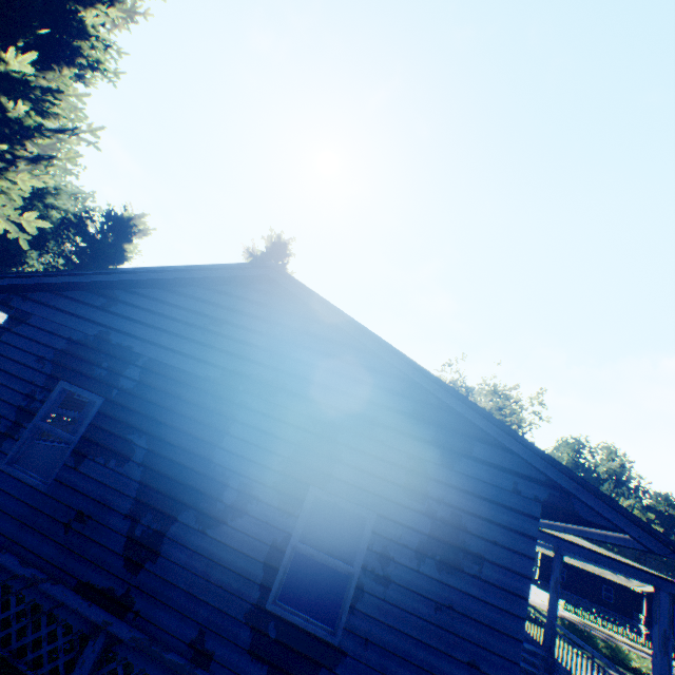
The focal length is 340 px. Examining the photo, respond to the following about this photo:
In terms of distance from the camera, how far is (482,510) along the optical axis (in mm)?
4715

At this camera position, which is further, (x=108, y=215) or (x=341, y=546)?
(x=108, y=215)

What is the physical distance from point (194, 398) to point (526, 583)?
5.53m

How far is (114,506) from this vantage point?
521cm

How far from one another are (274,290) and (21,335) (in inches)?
202

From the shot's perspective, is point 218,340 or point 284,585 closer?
point 218,340

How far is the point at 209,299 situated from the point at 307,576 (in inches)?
330

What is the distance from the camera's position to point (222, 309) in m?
6.49

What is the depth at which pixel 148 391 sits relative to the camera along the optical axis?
5.94 metres

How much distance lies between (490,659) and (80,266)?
131 ft

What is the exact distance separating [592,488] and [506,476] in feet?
3.27

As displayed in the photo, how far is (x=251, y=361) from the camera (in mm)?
5984

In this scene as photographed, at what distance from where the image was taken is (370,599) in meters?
4.43

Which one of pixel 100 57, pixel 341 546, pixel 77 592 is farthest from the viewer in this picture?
pixel 341 546

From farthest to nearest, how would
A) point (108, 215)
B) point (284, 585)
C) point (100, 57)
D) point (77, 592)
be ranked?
point (108, 215) > point (100, 57) > point (284, 585) > point (77, 592)

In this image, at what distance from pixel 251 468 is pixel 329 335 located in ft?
8.26

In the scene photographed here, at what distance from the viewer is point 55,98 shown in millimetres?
9102

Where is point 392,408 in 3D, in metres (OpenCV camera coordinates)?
(0.89, 1.14, 5.41)

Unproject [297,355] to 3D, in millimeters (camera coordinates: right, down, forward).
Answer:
(-696, 325, 5941)

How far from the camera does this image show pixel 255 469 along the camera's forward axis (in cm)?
523

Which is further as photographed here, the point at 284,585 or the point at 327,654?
the point at 284,585

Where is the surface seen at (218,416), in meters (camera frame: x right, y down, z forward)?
(-1.98, 1.31, 5.64)

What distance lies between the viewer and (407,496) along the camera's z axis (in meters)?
4.88
